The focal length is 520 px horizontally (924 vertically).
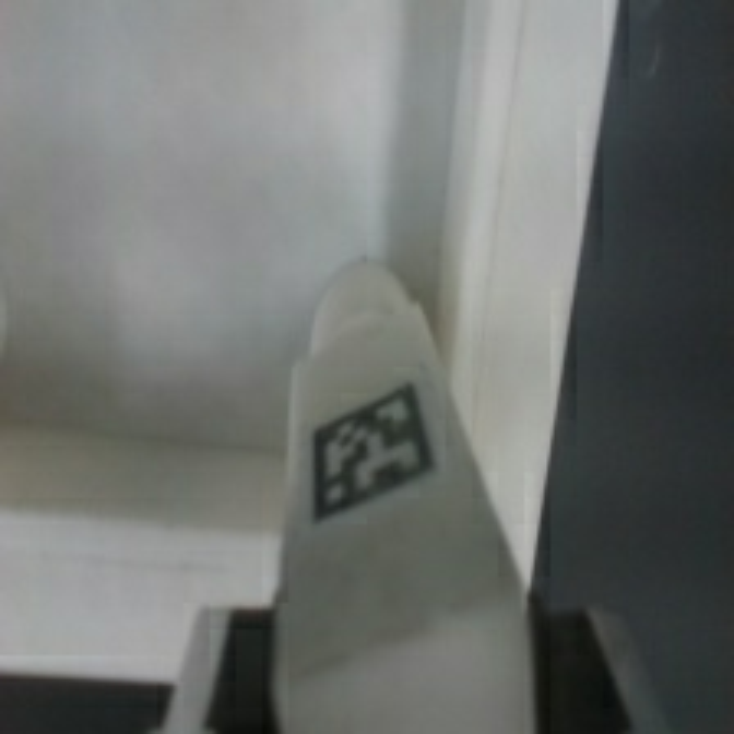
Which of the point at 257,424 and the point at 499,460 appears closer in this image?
the point at 499,460

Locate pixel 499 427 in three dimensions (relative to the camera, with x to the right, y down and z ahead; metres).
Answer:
(0.032, 0.009, 0.130)

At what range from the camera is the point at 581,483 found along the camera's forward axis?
0.549 feet

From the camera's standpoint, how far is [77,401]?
0.487ft

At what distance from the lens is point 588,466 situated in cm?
16.6

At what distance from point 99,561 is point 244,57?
80 millimetres

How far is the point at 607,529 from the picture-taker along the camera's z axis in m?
0.172

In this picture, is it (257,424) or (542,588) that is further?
(542,588)

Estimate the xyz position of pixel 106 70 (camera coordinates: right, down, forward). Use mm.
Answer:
(-68, -42, 132)

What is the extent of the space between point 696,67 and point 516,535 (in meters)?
0.089

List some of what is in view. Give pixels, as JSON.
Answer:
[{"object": "leg", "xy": [388, 476]}]

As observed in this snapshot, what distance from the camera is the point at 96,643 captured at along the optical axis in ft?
0.433

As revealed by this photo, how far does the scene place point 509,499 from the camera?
0.134 meters

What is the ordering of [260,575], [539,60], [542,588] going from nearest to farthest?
[539,60]
[260,575]
[542,588]

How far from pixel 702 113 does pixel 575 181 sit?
5.7 centimetres

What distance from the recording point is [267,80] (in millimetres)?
135

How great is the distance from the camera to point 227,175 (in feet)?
0.457

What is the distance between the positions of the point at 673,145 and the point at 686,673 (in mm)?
109
